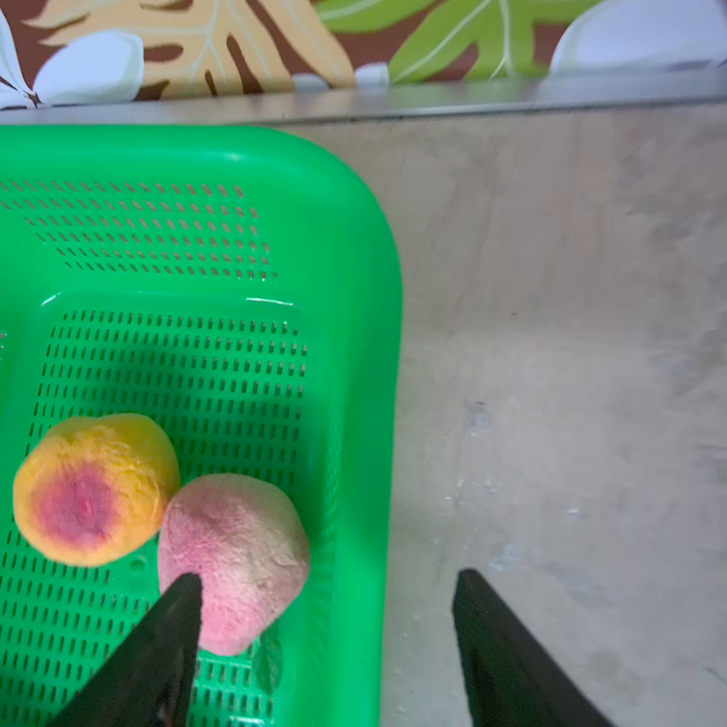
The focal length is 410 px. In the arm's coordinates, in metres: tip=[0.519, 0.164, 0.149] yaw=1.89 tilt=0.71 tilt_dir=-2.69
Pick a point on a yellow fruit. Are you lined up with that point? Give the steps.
Yellow fruit: at (96, 480)
Going straight down, the gripper lands at: (341, 556)
Offset right in the image ≈ -0.116 m
Offset up in the image ≈ 0.021 m
Image right, in the arm's axes = (cos(yaw), sin(yaw)) = (cos(1.89), sin(1.89)) = (-0.314, 0.949)
Image up, in the arm's axes = (-sin(yaw), cos(yaw)) = (-0.949, -0.314)
Move = offset right × image right + offset up × image up = -0.116 × (-0.314, 0.949) + 0.021 × (-0.949, -0.314) = (0.016, -0.117) m
New position = tip + move = (0.519, 0.164) + (0.016, -0.117) = (0.535, 0.047) m
Length of the move = √(0.016² + (-0.117)²) = 0.118 m
Lined up (within 0.02 m)? 0.118 ≥ 0.02, so no
